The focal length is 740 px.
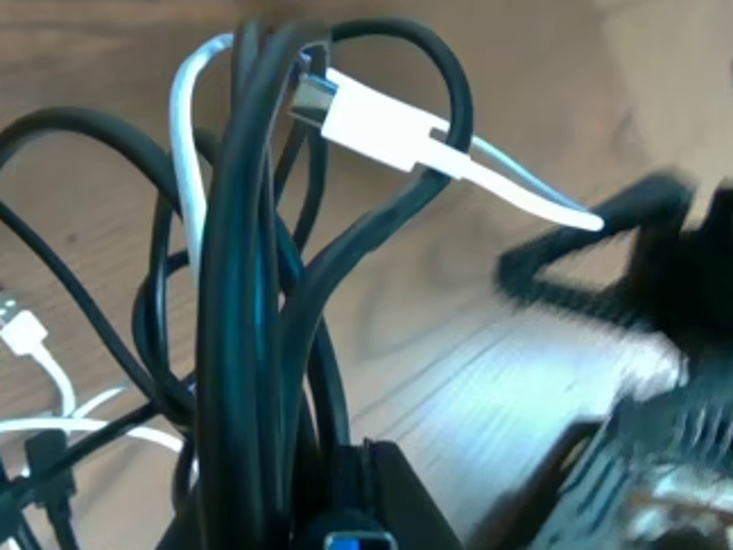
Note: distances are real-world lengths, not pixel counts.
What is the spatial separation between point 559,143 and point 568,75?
3.72 inches

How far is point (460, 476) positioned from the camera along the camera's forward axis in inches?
20.11

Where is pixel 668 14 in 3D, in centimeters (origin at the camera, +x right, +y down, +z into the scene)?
(32.7, -28.4, 80.3)

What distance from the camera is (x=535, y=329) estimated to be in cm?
62.0

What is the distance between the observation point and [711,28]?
0.785m

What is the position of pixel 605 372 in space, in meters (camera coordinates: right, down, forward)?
(0.217, 0.088, 0.698)

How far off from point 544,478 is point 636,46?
0.510m

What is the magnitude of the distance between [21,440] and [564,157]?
565 millimetres

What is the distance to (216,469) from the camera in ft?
0.233

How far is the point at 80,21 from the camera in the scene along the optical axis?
347 millimetres

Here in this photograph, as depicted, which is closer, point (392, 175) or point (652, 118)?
point (392, 175)

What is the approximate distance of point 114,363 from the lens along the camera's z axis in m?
0.334

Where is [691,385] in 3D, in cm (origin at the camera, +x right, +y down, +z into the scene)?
(8.7, 2.9, 20.6)

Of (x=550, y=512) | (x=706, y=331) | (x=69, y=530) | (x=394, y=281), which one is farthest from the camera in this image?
(x=550, y=512)

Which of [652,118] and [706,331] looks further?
[652,118]

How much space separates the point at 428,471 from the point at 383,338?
0.092 m

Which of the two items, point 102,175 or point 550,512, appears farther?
point 550,512

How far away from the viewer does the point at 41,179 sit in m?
0.320

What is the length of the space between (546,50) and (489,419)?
1.266 feet

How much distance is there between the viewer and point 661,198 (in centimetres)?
27.5

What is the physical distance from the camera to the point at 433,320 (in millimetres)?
519

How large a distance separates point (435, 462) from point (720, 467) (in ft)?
0.955

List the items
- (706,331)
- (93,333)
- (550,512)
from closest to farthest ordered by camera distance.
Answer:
1. (706,331)
2. (93,333)
3. (550,512)
